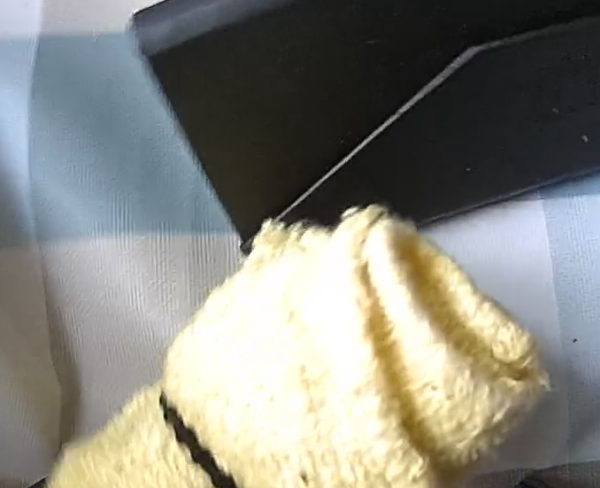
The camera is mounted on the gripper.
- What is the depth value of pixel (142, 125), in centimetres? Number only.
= 16.4
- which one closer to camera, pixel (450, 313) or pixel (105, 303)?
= pixel (450, 313)
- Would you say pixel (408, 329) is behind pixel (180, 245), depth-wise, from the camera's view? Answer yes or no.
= No.
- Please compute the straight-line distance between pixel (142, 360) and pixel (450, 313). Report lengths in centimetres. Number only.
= 8.4
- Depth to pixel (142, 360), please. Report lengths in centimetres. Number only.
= 15.1
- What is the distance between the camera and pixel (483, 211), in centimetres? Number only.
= 14.9
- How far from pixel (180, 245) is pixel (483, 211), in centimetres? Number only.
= 7.1
